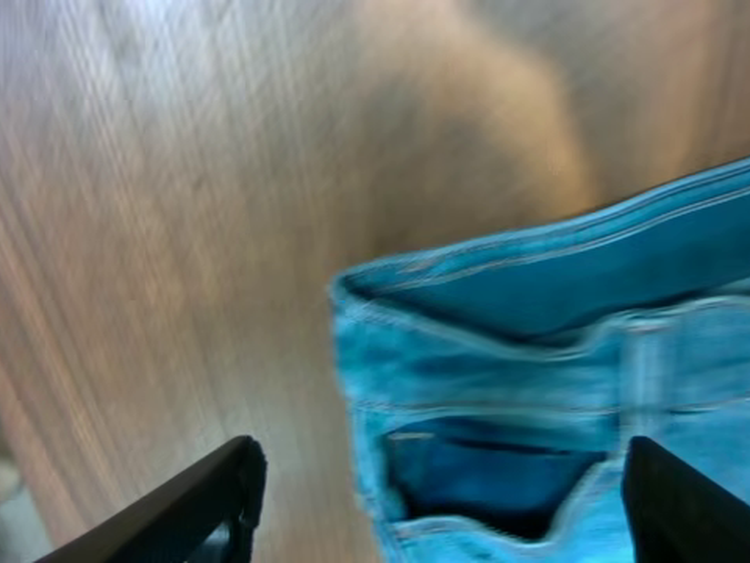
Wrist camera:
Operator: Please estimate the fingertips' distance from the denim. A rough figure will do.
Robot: about 113 mm
